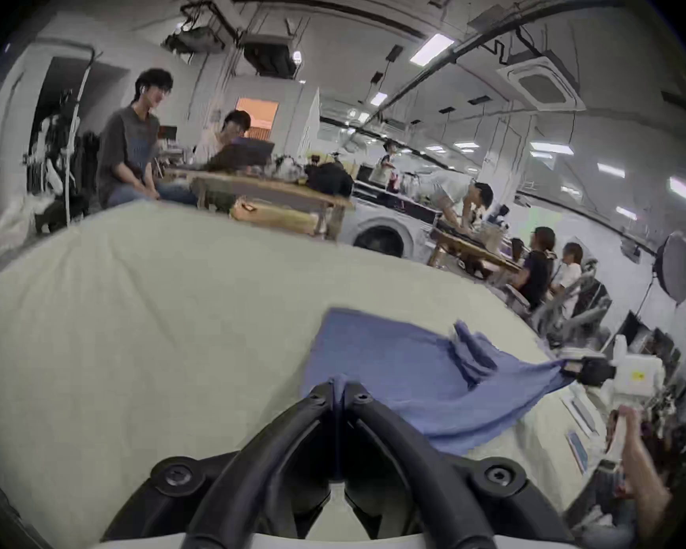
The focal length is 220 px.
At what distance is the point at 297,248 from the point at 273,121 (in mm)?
5693

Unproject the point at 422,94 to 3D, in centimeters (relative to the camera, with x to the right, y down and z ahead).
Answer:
(292.7, -655.4, 620.0)

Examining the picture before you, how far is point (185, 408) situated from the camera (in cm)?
18.7

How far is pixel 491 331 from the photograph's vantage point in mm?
670

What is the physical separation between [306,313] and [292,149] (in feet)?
19.274

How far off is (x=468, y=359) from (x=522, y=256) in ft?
7.188

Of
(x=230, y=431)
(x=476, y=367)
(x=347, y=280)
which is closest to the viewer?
(x=230, y=431)

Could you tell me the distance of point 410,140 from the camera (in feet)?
23.912

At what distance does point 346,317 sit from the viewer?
48.0 cm

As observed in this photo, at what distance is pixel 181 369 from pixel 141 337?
9.1 centimetres

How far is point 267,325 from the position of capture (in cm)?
37.5

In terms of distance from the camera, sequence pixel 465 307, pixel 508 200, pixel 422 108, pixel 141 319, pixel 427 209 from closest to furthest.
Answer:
pixel 141 319 < pixel 465 307 < pixel 427 209 < pixel 508 200 < pixel 422 108

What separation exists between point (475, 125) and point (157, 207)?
8.415m

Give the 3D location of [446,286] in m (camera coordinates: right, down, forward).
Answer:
(0.470, 0.051, 0.951)

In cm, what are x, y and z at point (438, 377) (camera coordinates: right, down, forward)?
(18.9, 19.8, 38.3)

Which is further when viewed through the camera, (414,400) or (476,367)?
(476,367)

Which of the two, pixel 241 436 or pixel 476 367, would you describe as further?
pixel 476 367

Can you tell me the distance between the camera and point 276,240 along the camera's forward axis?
2.602 feet

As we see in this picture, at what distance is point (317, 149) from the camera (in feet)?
22.828

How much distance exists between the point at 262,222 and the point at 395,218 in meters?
0.851

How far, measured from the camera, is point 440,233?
138.5cm

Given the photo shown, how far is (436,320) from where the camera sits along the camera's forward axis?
2.032 ft

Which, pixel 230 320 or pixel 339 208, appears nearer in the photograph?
pixel 230 320
